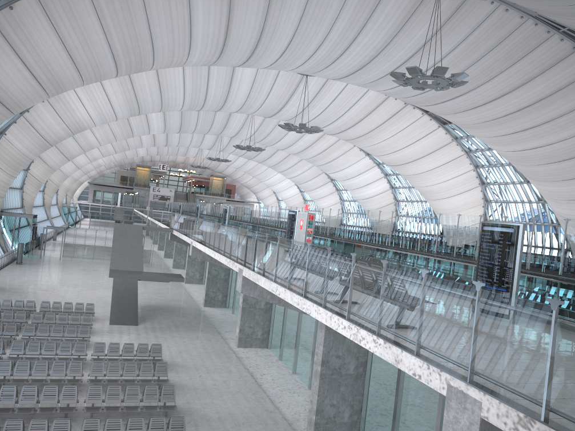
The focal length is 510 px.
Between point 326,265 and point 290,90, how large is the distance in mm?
39791

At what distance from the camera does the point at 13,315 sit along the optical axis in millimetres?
23301

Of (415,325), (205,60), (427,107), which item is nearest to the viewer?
(415,325)

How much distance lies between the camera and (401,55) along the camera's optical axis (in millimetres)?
31816

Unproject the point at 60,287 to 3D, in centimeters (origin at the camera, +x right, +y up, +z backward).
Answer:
(-1565, -497, -3496)

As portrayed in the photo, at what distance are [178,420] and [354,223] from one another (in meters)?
11.5

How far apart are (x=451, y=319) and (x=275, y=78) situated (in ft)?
137

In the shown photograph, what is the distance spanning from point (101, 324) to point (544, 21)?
29.4 meters

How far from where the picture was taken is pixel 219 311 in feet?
109

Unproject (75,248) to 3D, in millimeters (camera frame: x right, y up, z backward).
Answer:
(-20798, -3190, -49596)

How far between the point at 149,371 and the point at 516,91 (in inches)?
1149

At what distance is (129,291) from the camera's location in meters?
29.6

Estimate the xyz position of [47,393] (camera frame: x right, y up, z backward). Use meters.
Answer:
(-7.04, -5.23, -14.87)

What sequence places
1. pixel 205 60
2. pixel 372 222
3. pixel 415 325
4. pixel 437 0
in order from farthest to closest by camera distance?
pixel 205 60 > pixel 437 0 > pixel 372 222 > pixel 415 325

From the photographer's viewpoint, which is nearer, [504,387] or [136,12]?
[504,387]

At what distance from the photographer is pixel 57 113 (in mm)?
41947

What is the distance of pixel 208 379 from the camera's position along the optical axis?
1936 centimetres

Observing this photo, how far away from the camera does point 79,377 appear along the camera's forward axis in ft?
59.5

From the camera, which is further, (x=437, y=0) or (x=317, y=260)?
(x=437, y=0)

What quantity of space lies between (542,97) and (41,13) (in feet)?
99.6

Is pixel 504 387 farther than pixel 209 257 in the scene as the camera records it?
No

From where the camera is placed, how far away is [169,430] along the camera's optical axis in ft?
43.6

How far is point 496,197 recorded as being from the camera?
177 ft
